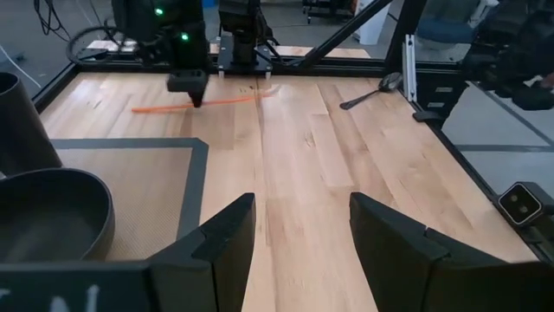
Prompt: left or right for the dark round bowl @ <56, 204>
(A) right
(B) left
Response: (B)

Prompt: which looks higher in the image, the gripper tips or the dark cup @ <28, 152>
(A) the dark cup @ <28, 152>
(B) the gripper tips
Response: (A)

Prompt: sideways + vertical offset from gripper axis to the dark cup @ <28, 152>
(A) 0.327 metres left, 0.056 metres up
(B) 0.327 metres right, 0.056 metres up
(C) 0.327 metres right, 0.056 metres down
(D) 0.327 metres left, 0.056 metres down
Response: (D)

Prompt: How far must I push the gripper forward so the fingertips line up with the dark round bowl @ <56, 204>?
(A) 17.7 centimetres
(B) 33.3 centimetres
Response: (A)

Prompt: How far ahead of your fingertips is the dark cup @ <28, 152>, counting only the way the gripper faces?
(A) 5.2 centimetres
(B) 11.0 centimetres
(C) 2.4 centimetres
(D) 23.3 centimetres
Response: (D)

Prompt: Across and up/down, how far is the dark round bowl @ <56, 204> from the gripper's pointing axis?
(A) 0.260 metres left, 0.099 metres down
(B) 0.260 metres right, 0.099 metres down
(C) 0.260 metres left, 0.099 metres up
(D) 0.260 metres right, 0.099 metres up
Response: (A)

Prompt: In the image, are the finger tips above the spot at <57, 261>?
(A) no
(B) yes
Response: (B)

